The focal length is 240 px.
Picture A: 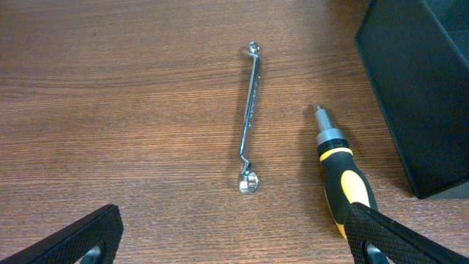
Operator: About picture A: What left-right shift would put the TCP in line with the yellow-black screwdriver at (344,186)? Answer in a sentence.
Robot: The arm's lateral step to align the jaws with the yellow-black screwdriver at (344,186) is 7.5 cm right.
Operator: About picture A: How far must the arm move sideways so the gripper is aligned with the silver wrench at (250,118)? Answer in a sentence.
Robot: The left/right gap between the gripper fingers and the silver wrench at (250,118) measures 1.5 cm right.
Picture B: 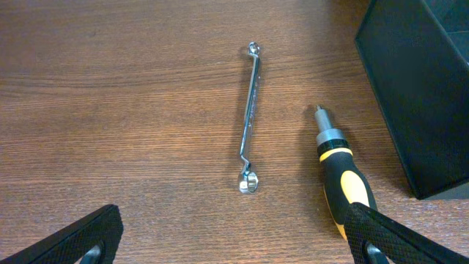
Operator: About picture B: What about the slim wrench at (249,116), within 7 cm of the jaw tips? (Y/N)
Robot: N.
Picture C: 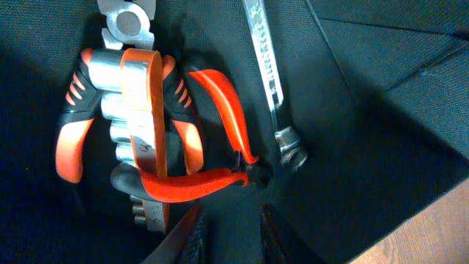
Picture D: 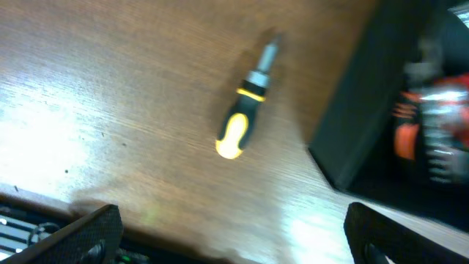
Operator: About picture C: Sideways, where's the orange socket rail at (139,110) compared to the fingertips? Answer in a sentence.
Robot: The lateral move that lines the hand up with the orange socket rail at (139,110) is 3.7 cm left.
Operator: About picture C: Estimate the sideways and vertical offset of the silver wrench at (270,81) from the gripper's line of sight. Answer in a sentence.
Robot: The horizontal and vertical correction to target the silver wrench at (270,81) is 2.2 cm right and 3.8 cm up.
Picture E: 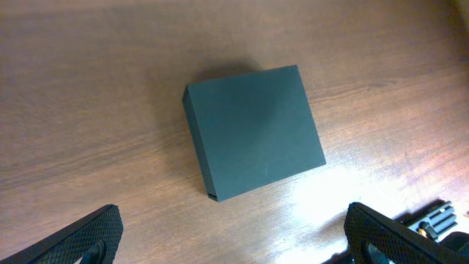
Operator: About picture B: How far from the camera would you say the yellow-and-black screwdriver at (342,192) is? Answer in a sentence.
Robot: The z-distance from the camera to the yellow-and-black screwdriver at (342,192) is 15.9 cm.
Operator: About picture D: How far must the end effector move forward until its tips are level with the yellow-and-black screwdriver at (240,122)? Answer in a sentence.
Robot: The approach depth from the fingertips to the yellow-and-black screwdriver at (240,122) is about 12.4 cm.
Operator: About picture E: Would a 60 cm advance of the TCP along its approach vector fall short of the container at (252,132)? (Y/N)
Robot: N.
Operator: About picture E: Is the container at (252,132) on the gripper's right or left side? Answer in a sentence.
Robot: With the gripper as reference, the container at (252,132) sits to the right.
